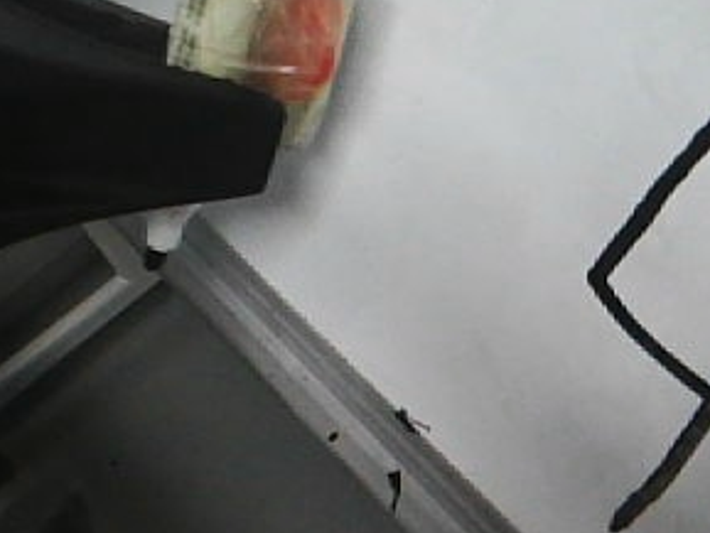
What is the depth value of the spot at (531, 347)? The distance between the lens and the spot at (531, 347) is 23.9 cm.
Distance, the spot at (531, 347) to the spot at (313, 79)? The segment joining the spot at (531, 347) and the spot at (313, 79) has a length of 6.9 cm.
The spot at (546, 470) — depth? The distance from the camera to the spot at (546, 470) is 24.2 cm.
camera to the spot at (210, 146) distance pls The camera is separated from the spot at (210, 146) by 22.3 cm.
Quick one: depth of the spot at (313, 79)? Along the camera's viewing axis, the spot at (313, 79) is 23.8 cm out.
